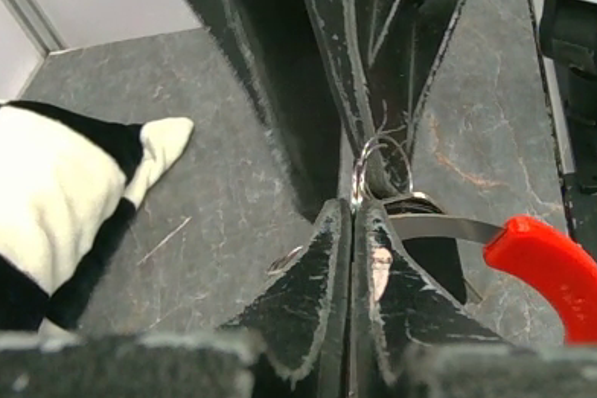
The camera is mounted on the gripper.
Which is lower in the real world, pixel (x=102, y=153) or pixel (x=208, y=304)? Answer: pixel (x=208, y=304)
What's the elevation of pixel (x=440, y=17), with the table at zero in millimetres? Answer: 362 mm
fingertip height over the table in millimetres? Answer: 367 mm
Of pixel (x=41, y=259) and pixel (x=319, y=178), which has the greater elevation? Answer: pixel (x=319, y=178)
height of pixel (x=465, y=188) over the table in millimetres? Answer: 0 mm
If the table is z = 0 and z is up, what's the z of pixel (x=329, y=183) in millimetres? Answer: 351 mm
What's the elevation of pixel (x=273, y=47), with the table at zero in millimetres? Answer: 378 mm
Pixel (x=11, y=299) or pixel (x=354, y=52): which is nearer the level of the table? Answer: pixel (x=11, y=299)
